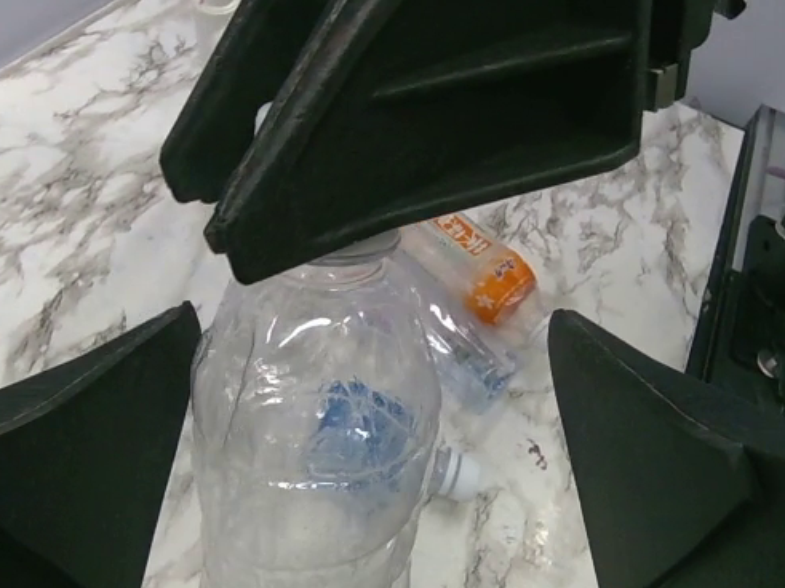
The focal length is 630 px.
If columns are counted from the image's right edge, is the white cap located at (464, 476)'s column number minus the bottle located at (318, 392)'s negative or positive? negative
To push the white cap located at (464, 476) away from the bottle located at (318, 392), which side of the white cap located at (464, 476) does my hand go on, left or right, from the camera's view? left
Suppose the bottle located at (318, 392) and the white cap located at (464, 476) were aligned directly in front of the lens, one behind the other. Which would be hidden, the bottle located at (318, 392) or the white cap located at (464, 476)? the white cap
